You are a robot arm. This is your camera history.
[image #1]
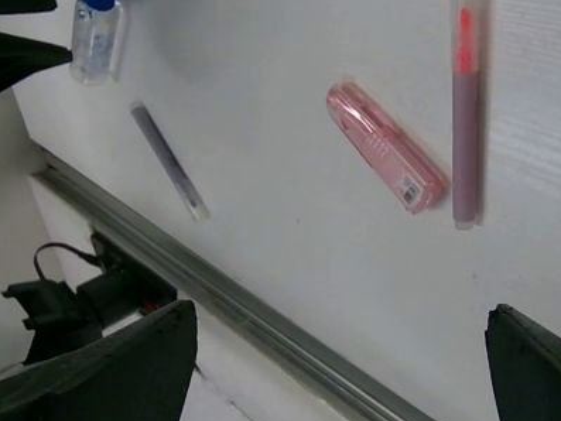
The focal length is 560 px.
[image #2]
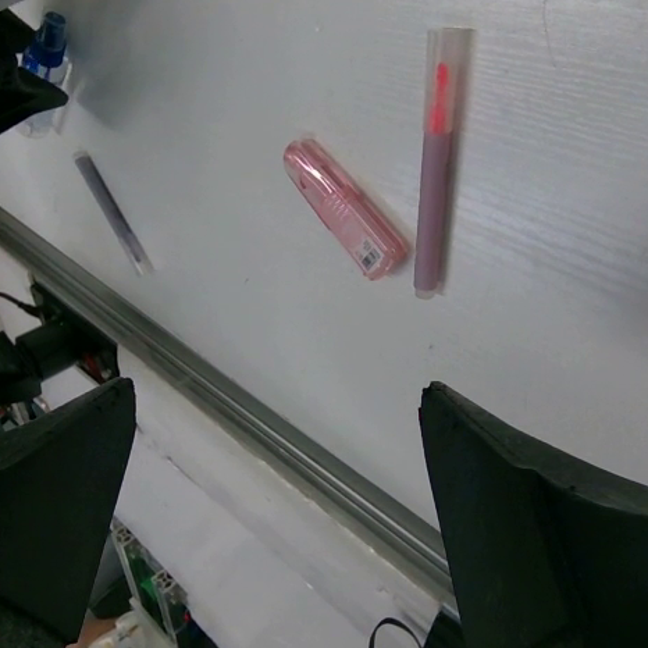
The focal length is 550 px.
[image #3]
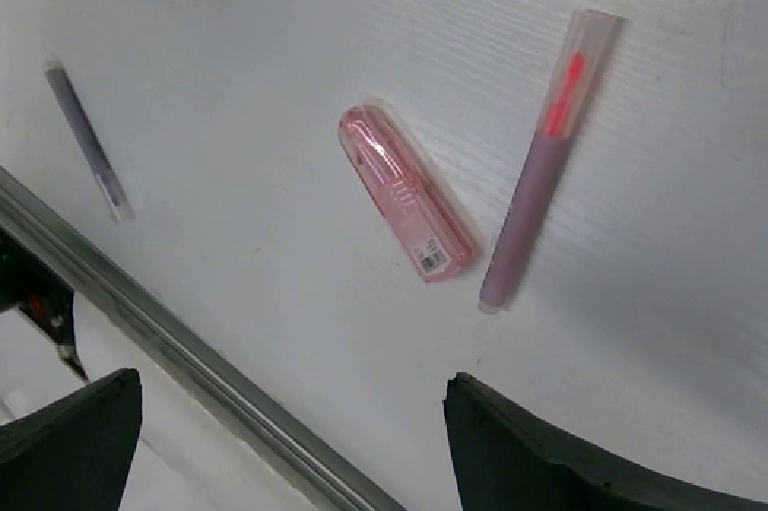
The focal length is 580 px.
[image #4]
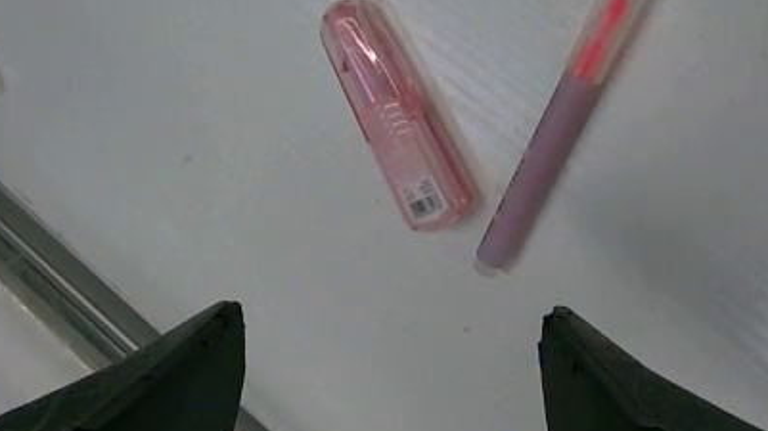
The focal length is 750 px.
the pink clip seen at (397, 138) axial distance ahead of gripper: 11 cm
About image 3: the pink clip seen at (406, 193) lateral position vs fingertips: 4 cm right
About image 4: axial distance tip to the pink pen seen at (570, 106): 9 cm
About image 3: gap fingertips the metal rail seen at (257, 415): 29 cm
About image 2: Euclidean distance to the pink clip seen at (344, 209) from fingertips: 15 cm
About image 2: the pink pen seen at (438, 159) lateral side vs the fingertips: right
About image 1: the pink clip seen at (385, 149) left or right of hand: right
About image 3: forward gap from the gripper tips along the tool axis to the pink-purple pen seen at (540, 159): 9 cm
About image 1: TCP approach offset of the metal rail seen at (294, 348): 17 cm
